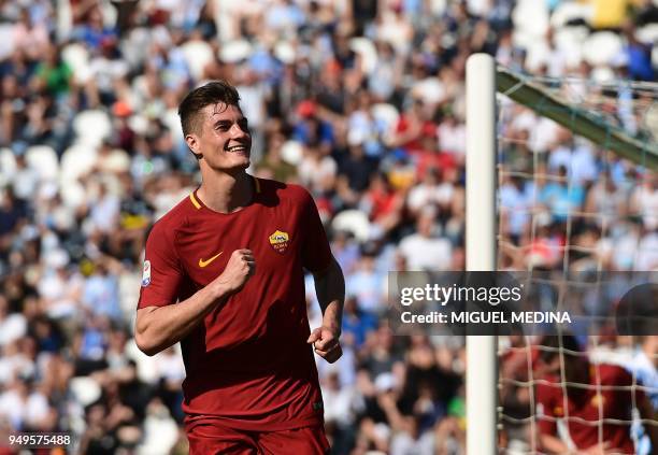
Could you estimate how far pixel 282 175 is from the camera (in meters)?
29.4

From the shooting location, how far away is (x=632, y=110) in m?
15.5

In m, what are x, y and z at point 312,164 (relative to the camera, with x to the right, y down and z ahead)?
(-0.18, -0.70, 29.31)

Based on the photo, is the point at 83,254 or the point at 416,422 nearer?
the point at 416,422

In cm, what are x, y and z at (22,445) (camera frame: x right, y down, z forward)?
(-265, 189, 2292)

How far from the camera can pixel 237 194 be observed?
1075 cm

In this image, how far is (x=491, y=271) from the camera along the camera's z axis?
43.6ft

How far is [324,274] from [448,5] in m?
22.5

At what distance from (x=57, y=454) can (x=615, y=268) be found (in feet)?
17.6

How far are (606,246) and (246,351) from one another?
32.8ft

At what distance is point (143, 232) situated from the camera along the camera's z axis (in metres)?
28.4

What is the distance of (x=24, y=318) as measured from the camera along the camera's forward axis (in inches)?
1078

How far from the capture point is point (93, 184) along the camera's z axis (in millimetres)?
30078

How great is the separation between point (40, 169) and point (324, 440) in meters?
20.8

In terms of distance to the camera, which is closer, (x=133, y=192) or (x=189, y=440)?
(x=189, y=440)

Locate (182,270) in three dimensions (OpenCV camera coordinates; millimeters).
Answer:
(-591, 173, 10687)

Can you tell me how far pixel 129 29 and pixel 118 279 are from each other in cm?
785

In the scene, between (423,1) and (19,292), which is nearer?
(19,292)

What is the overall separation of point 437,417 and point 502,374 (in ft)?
15.9

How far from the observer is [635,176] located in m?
18.3

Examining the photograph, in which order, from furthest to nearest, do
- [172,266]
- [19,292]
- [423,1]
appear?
[423,1]
[19,292]
[172,266]

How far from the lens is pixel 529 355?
52.2 feet

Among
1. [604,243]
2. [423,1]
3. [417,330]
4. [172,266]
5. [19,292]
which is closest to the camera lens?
[172,266]
